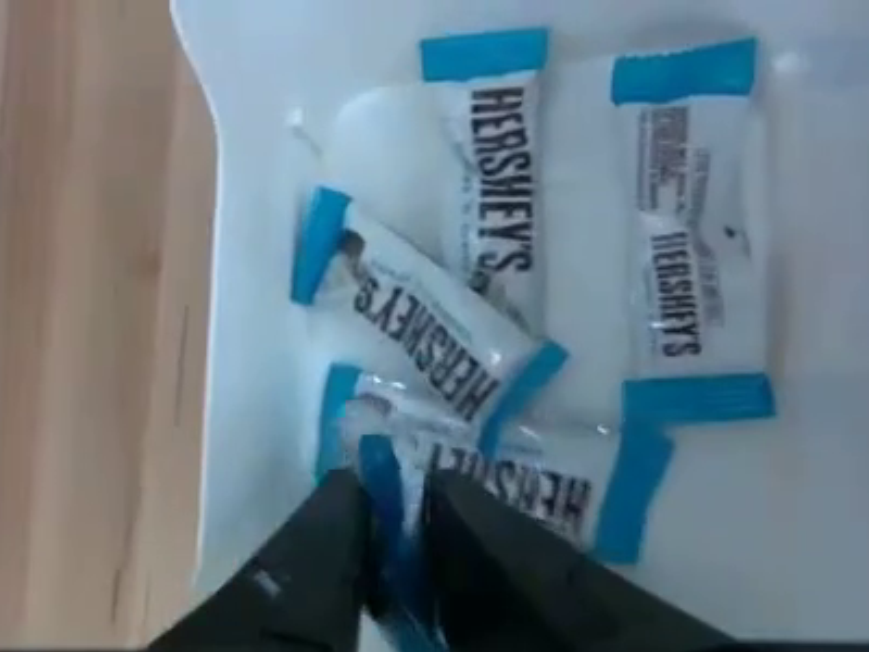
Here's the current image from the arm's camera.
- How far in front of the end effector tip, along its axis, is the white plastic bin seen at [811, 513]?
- I'd say 54 millimeters.
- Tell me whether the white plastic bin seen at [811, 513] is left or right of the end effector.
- The answer is right.
